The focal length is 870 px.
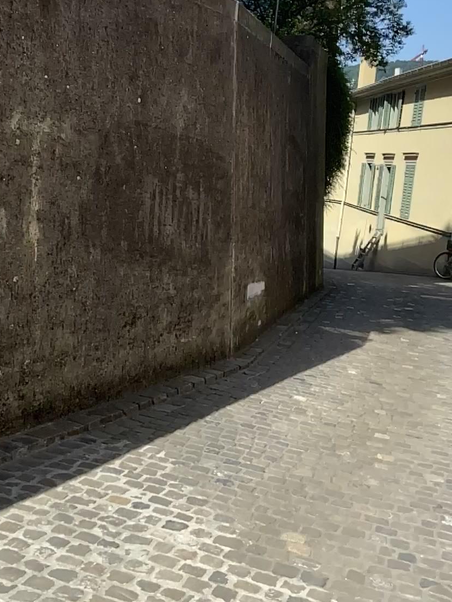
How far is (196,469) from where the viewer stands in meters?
4.20

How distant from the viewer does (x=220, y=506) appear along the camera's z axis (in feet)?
12.4

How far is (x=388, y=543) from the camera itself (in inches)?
145

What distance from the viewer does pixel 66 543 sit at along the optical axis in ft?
10.5

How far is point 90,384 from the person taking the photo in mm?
4886

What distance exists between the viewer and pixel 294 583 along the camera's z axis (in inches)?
126

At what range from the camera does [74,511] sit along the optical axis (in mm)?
3511

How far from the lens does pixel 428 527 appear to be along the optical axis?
3.89m

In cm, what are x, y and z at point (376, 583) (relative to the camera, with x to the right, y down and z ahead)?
(54, 102, 331)

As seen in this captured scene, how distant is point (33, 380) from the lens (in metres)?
4.41
